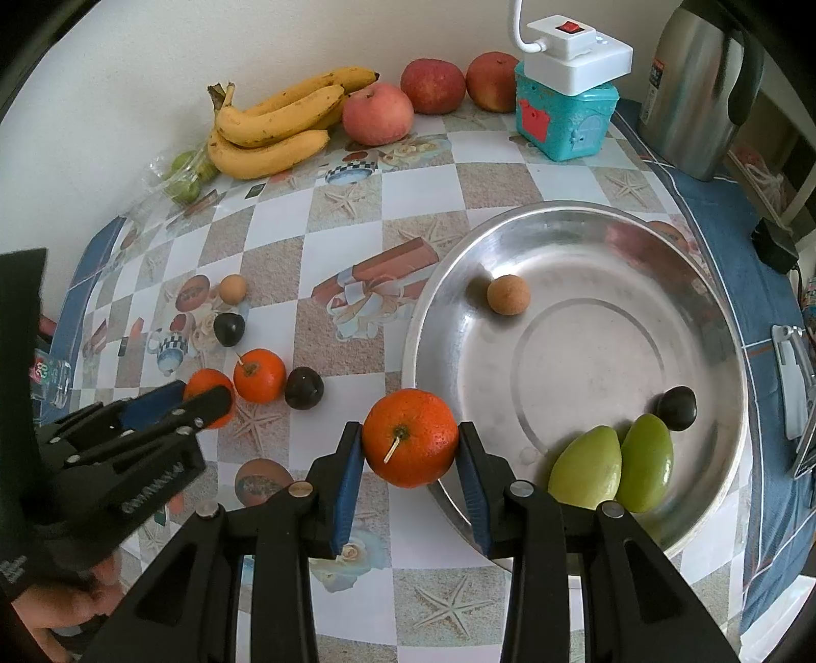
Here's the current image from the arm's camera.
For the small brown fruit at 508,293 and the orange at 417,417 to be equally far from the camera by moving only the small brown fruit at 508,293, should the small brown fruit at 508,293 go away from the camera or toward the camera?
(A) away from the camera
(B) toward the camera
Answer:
(B)
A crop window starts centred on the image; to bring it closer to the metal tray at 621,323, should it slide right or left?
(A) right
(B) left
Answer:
(A)
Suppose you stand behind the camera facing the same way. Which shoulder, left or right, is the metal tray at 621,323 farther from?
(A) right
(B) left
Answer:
(B)
